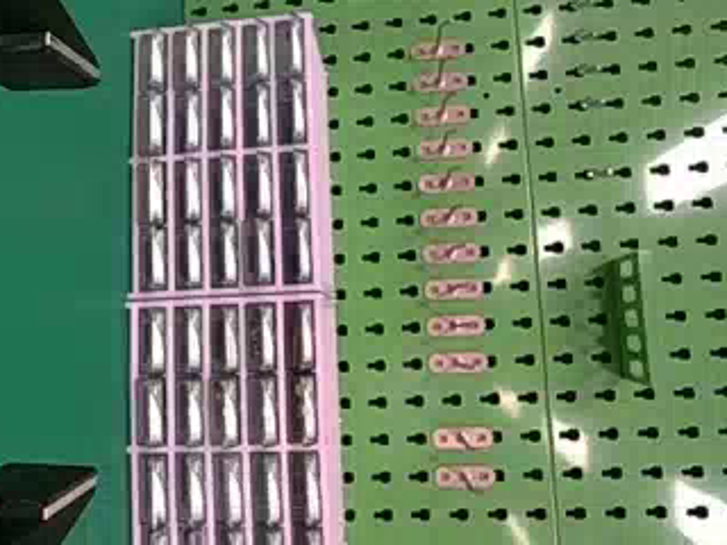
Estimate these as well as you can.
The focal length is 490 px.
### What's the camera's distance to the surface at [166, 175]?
approximately 22.0 inches

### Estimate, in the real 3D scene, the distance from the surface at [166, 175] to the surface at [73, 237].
approximately 5.5 inches

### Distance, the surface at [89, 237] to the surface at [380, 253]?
approximately 14.4 inches

